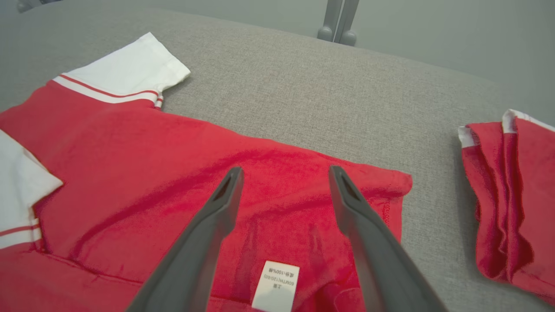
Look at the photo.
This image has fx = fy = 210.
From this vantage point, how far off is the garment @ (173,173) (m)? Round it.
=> 0.19 m
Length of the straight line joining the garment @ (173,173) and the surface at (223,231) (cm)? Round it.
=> 13 cm
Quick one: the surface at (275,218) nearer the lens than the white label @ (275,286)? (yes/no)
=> No
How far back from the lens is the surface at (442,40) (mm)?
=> 527 mm
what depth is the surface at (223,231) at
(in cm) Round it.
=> 8 cm
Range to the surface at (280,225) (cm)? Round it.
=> 17 cm
